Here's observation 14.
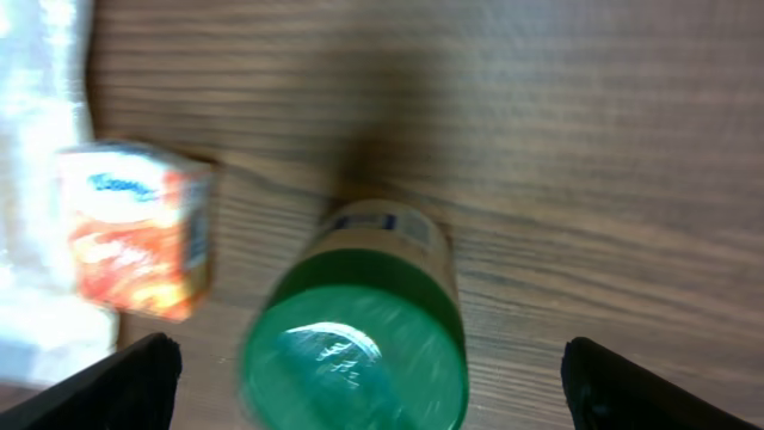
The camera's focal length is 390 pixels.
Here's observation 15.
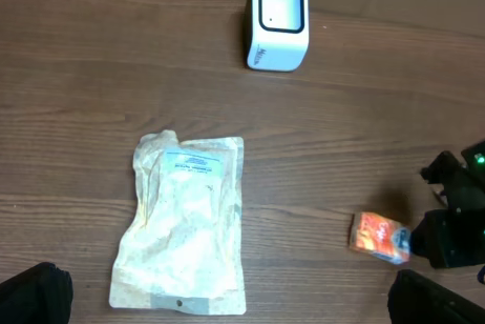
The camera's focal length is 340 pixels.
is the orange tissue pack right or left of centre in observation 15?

right

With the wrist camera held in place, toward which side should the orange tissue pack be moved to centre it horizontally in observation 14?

right

